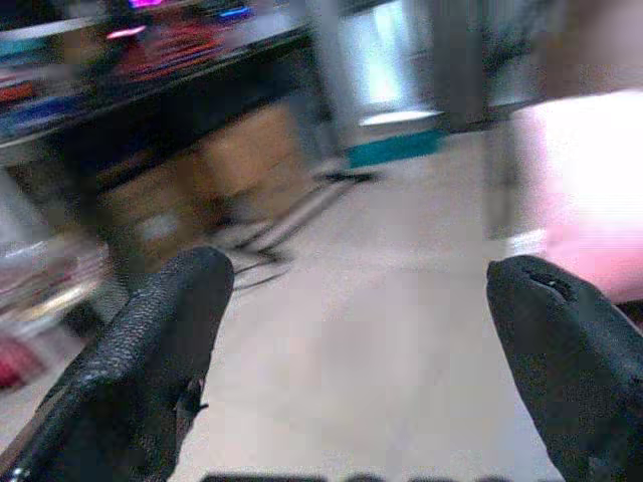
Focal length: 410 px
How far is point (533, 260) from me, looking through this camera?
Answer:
9.2 centimeters.
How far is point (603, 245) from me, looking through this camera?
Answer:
43.3 centimeters.
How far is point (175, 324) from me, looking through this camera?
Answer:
6.9 centimeters.
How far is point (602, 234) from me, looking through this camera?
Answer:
43.3 centimeters.
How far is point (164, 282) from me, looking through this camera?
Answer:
7.7 centimeters.
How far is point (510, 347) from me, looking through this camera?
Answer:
9.2 centimeters.
